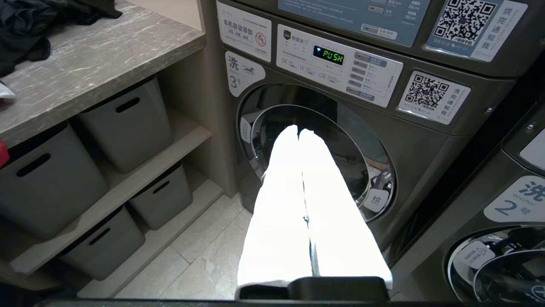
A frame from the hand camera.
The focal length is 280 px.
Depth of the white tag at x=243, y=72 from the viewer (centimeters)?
About 77.5 cm
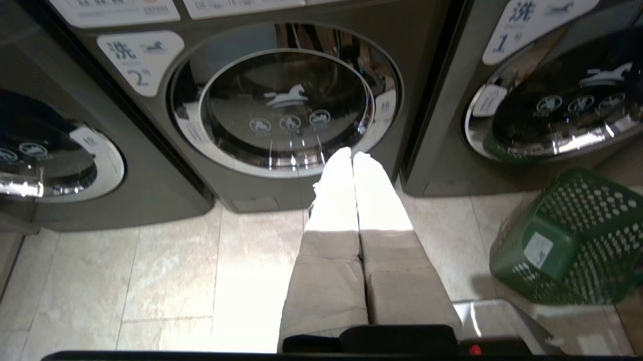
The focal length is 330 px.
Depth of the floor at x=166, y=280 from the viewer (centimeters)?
About 120.8 cm
